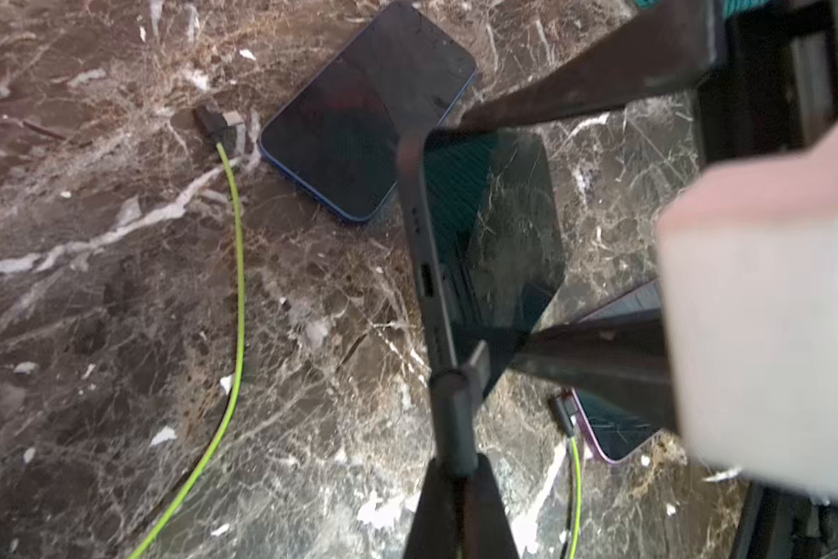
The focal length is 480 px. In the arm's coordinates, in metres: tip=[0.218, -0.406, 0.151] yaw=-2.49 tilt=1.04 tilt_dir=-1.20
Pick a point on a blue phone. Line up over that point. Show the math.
Blue phone: pixel (372, 114)
Spot straight below the gripper: (323, 486)
Error right in the image ≈ 0.001 m
Error up in the image ≈ 0.176 m
Image right, in the arm's axes = (cos(yaw), sin(yaw)) = (cos(-2.49), sin(-2.49)) = (-0.795, -0.606)
Image up, in the arm's axes = (-sin(yaw), cos(yaw)) = (0.606, -0.795)
Move = error right × image right + error up × image up = 0.001 × (-0.795, -0.606) + 0.176 × (0.606, -0.795) = (0.106, -0.141) m
New position = tip + move = (0.218, -0.406) + (0.106, -0.141) = (0.324, -0.547) m
Length of the move = √(0.106² + (-0.141)²) = 0.176 m
Lined up before moving (within 0.02 m)? 0.176 ≥ 0.02, so no
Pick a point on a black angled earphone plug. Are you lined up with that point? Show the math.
Black angled earphone plug: pixel (458, 415)
Spot straight below the gripper: (323, 486)
Error right in the image ≈ -0.010 m, after correcting for the viewing angle (in raw pixels, the point is right of the landing spot)
Error up in the image ≈ 0.008 m
Image right, in the arm's axes = (cos(yaw), sin(yaw)) = (cos(-2.49), sin(-2.49)) = (-0.795, -0.606)
Image up, in the arm's axes = (-sin(yaw), cos(yaw)) = (0.606, -0.795)
Move = error right × image right + error up × image up = -0.010 × (-0.795, -0.606) + 0.008 × (0.606, -0.795) = (0.013, 0.000) m
New position = tip + move = (0.218, -0.406) + (0.013, 0.000) = (0.231, -0.406) m
Length of the move = √(0.013² + 0.000²) = 0.013 m
Lined up (within 0.02 m)? 0.013 < 0.02, so yes
